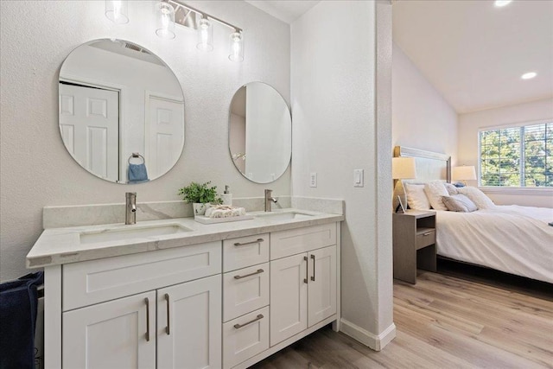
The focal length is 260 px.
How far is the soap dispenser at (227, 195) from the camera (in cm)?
191.1
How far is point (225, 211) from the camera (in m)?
1.71
